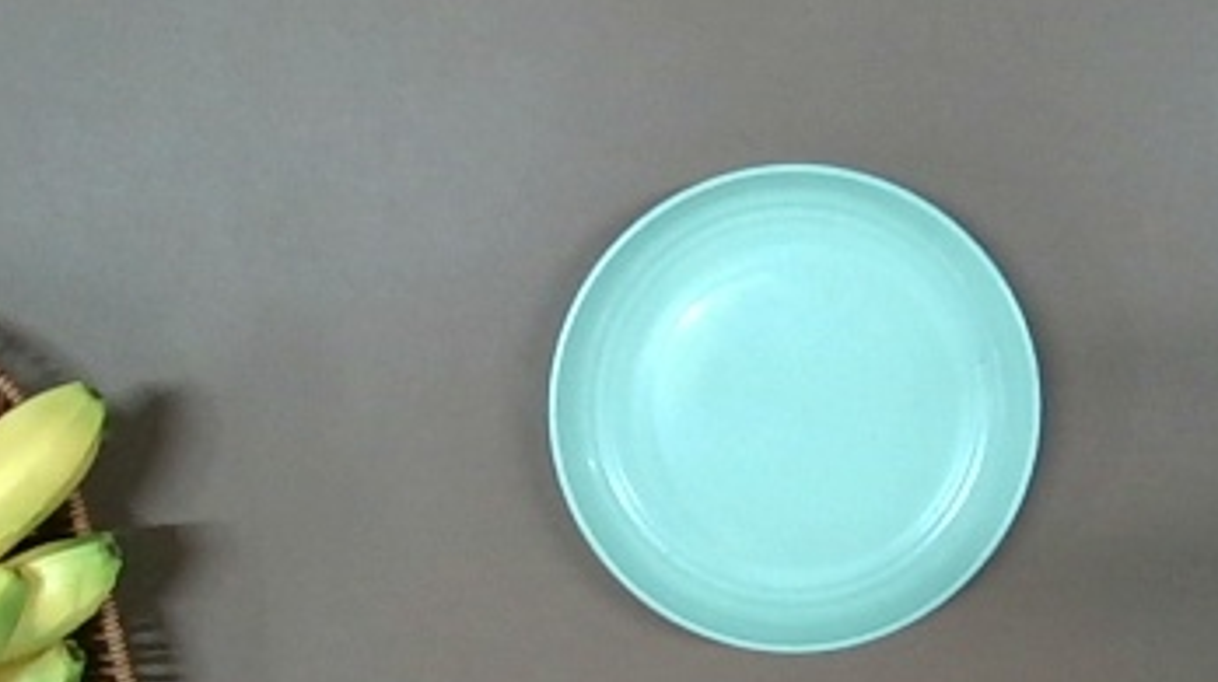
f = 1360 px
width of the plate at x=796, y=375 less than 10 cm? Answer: no
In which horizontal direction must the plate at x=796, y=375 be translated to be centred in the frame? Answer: left
